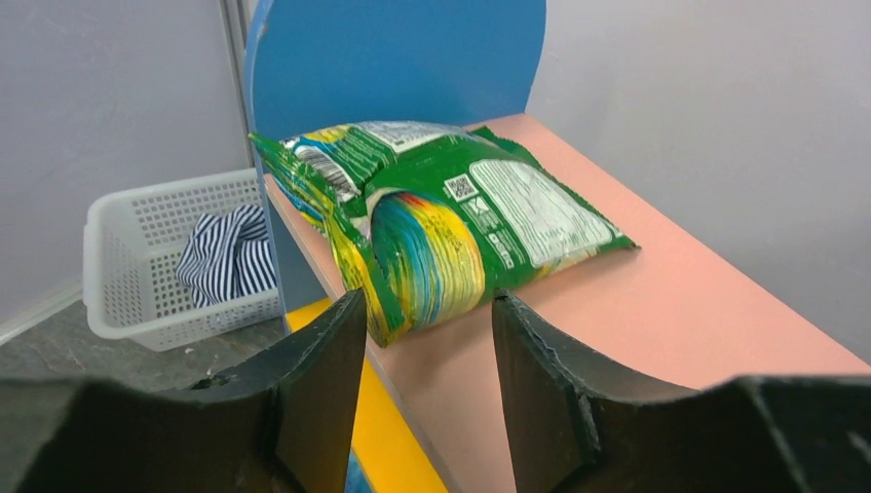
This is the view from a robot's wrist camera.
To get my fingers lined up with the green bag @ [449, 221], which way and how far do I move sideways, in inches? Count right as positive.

+0.3

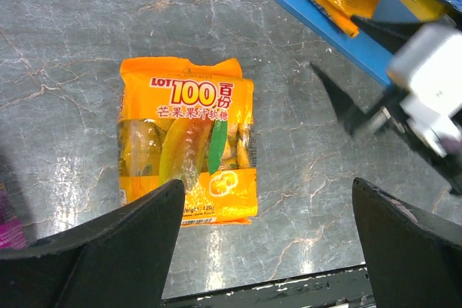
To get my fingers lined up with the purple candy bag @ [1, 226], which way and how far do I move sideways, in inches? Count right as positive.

-8.1

